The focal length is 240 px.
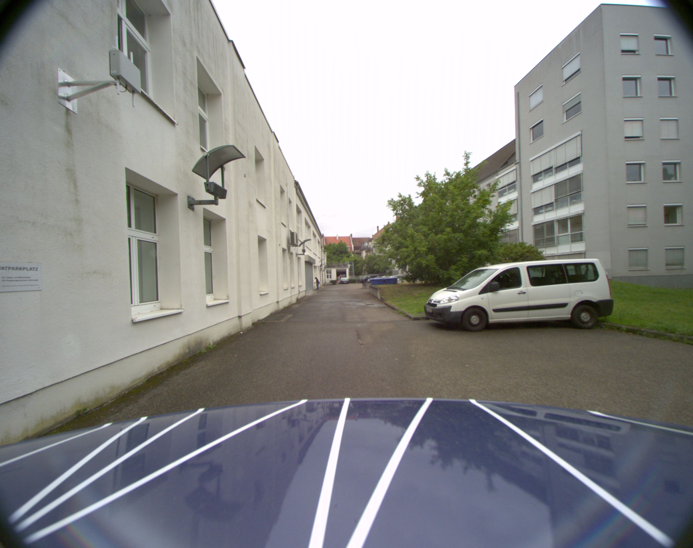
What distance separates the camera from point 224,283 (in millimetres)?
6678

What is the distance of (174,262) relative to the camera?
4686 millimetres

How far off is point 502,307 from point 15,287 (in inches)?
334

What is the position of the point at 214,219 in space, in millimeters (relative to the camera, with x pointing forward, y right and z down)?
(6142, -3371, -1451)

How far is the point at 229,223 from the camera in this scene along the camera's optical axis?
701 cm

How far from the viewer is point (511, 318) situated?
257 inches

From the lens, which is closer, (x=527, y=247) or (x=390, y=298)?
(x=390, y=298)

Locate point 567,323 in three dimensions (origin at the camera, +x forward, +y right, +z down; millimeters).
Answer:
(6570, 5919, 1257)

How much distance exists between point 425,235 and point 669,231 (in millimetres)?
17864

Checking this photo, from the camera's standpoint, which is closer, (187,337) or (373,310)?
(187,337)

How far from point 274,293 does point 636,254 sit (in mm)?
24848

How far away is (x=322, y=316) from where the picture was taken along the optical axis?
10.7 m

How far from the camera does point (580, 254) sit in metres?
19.1

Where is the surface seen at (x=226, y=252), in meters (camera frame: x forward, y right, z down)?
(6.82, -3.39, -0.69)

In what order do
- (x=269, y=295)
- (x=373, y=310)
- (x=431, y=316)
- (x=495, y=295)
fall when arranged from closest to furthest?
(x=495, y=295), (x=431, y=316), (x=269, y=295), (x=373, y=310)

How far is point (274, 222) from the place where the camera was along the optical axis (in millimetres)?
11721

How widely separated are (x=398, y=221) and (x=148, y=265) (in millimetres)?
15136

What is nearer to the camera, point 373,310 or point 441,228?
point 373,310

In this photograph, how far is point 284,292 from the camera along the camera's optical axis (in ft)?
43.9

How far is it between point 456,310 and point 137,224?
24.6ft

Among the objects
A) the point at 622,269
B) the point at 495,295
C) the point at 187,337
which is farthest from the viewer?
the point at 622,269

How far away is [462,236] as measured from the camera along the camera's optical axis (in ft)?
46.5

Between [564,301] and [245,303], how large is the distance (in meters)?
9.13
